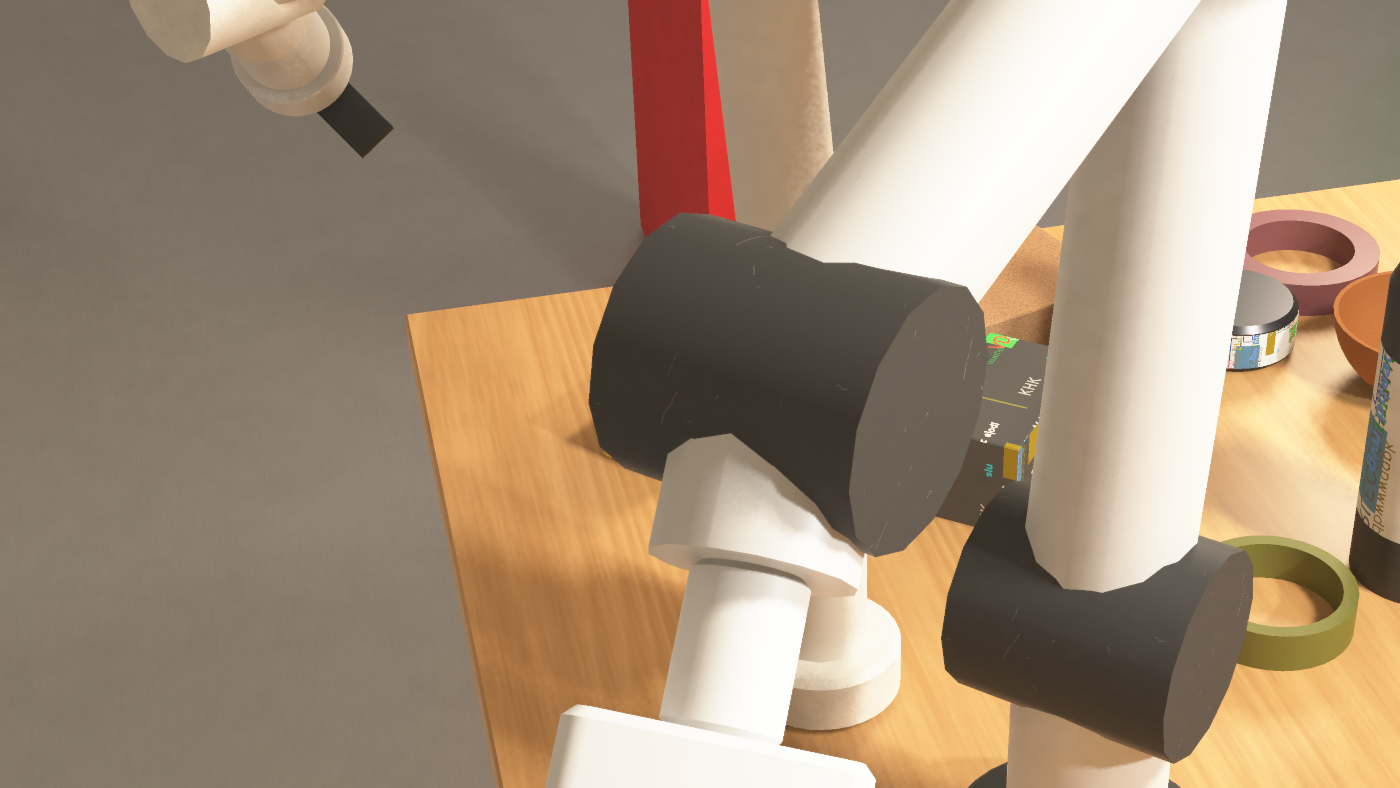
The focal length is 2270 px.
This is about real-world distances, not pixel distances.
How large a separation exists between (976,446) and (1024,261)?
0.222 meters

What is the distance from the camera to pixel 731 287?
77.5 cm

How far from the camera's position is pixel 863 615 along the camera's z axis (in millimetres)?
1203

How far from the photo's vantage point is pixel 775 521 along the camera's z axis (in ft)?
2.485

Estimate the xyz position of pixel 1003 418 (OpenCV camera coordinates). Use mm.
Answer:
(180, 14, 1341)

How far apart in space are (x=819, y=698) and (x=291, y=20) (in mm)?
439

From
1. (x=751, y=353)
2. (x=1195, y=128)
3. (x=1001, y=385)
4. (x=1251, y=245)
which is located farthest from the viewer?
(x=1251, y=245)

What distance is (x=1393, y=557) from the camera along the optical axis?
1269 millimetres

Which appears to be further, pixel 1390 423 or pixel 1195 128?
pixel 1390 423

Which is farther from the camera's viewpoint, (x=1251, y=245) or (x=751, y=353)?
(x=1251, y=245)

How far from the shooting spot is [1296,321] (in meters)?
1.495

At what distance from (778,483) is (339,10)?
313.2 centimetres

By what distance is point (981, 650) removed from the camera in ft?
3.269

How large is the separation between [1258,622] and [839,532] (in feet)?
1.892

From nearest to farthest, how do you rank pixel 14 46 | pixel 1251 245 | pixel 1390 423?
pixel 1390 423 → pixel 1251 245 → pixel 14 46

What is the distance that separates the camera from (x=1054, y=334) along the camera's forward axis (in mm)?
952

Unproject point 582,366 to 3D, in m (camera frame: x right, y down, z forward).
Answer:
(-0.079, -0.019, 1.528)

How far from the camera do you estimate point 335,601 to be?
7.887 ft

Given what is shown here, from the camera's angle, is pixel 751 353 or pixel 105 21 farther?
pixel 105 21

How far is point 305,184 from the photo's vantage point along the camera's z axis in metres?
3.226

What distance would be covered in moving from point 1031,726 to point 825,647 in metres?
0.194

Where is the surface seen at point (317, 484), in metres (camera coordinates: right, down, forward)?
(-0.437, 0.103, 2.590)

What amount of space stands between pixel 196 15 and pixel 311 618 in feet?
4.646
